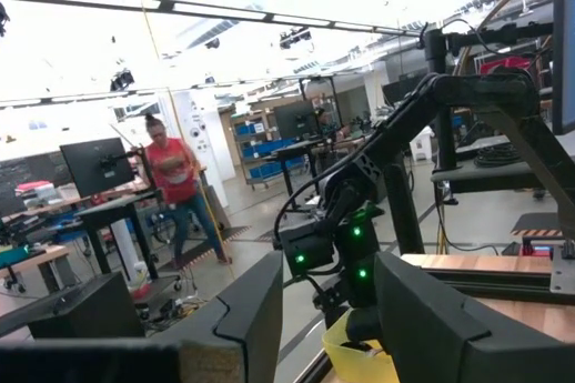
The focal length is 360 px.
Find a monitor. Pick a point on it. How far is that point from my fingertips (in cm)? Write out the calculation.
Where the fingertips would meet: at (330, 265), depth: about 11.0 cm
Monitor: at (96, 159), depth: about 292.6 cm
Forward = object depth - fingertip depth = 292.6 - 11.0 = 281.6 cm
Right of the fingertips: about -165.9 cm
Down from the fingertips: about -37.7 cm
Total distance = sqrt(forward^2 + right^2 + down^2) = sqrt(281.6^2 + (-165.9)^2 + (-37.7)^2) = 329.0 cm
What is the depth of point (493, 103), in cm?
44.7
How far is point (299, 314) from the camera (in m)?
2.51
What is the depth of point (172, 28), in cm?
460.1
